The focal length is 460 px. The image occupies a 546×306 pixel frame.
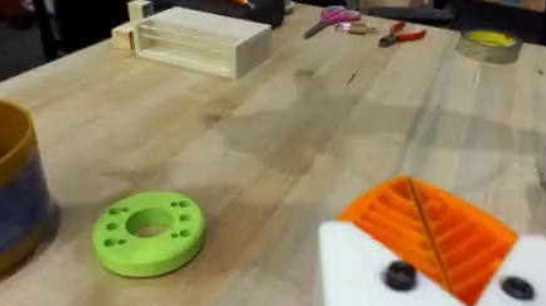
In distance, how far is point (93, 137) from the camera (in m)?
0.532

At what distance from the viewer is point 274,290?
352 millimetres

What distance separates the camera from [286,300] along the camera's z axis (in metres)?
0.344

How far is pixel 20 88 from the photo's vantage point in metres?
0.634

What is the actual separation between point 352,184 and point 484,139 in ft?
0.672

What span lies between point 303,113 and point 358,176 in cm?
14.5

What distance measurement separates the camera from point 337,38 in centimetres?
84.5

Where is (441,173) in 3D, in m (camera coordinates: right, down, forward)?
(0.183, 0.022, 0.488)

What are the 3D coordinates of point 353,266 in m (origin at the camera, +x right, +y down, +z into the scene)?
(0.020, 0.028, 0.112)

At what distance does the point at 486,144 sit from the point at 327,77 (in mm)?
253

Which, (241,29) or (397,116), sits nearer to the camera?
(397,116)

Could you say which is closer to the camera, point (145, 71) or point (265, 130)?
point (265, 130)

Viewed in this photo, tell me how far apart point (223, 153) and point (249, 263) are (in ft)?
0.549

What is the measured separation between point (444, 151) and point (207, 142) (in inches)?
10.80

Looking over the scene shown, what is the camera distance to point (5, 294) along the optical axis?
34.5 cm

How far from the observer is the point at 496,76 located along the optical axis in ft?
2.365

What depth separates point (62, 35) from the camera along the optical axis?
2.503m

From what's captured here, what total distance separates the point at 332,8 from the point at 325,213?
0.672m

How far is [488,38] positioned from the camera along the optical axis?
813 mm

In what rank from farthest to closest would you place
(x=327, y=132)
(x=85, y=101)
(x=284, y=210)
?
1. (x=85, y=101)
2. (x=327, y=132)
3. (x=284, y=210)

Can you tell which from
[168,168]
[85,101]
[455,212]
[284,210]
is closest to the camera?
[455,212]

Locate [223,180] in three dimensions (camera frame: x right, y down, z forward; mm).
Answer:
(-49, 28, 467)

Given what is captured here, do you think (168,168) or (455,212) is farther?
(168,168)
